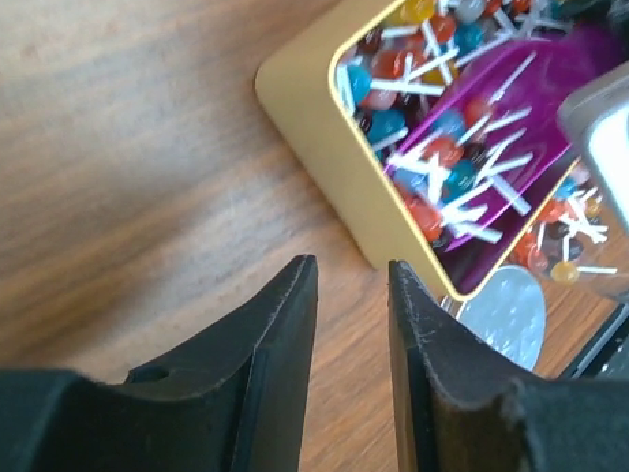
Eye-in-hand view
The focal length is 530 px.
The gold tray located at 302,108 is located 61mm from the end effector's fingertips.
